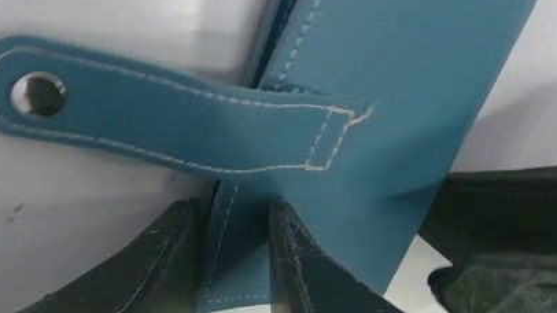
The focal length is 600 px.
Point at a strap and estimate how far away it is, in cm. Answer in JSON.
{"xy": [202, 126], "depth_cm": 12.3}
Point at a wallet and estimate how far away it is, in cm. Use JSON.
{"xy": [399, 10], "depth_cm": 13.1}
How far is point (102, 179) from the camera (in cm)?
13.0
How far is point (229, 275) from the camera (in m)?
0.15
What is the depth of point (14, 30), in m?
0.11
